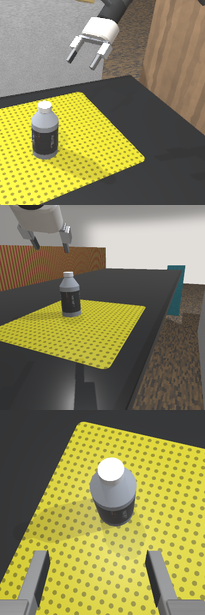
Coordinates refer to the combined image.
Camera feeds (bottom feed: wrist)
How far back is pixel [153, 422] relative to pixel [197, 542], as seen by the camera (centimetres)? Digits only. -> 8.2
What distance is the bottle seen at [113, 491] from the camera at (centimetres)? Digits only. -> 24.5
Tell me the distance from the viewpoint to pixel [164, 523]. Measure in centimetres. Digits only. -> 34.3
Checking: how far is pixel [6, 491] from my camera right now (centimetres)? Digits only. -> 39.5
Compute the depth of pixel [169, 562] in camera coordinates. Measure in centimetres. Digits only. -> 32.3
